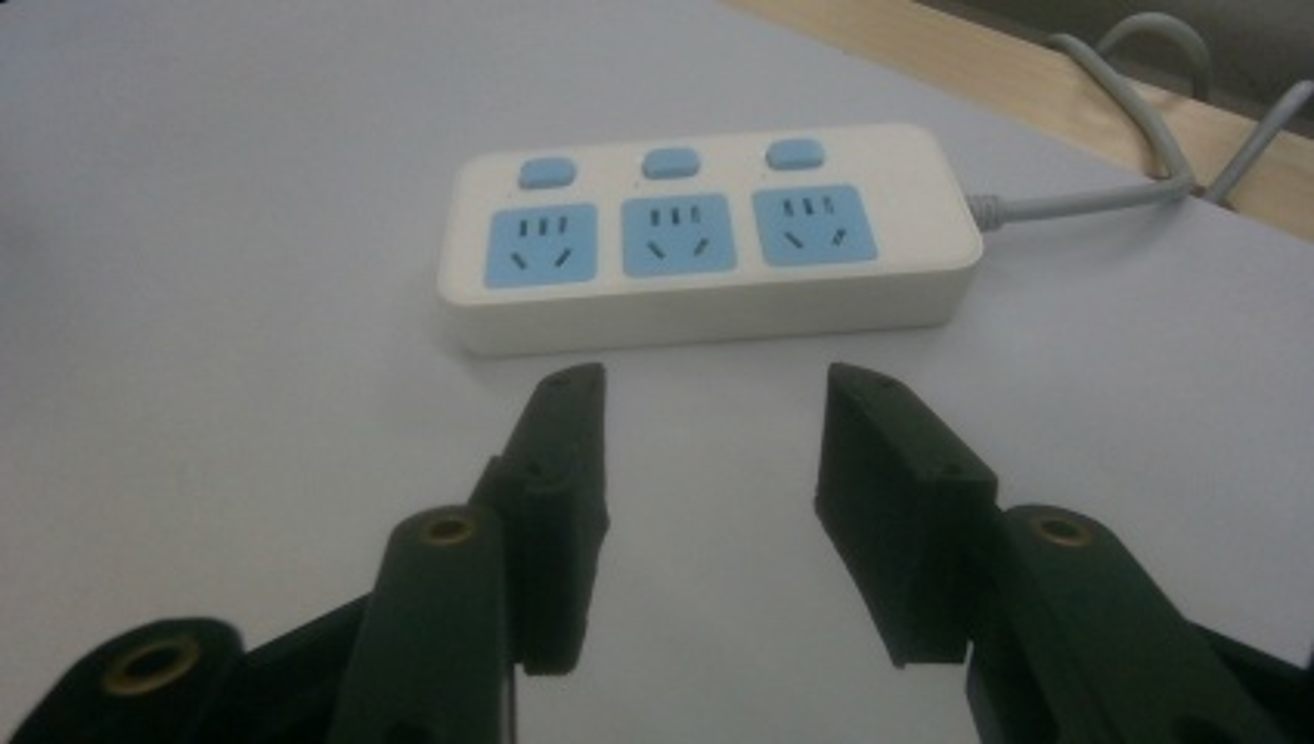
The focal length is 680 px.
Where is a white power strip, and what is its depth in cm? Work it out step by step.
Position in the image: (705, 234)
Edge pixels: (442, 257), (971, 220)
Size in the image = √((971 - 442)² + (257 - 220)²) = 530 px
Physical size ≈ 16.4 cm
Distance from the camera = focal length · physical size / size in the image = 680 · 16.4 / 530 = 21.0 cm
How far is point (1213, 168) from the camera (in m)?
0.284
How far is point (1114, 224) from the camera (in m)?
0.243
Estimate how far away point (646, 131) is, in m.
0.287
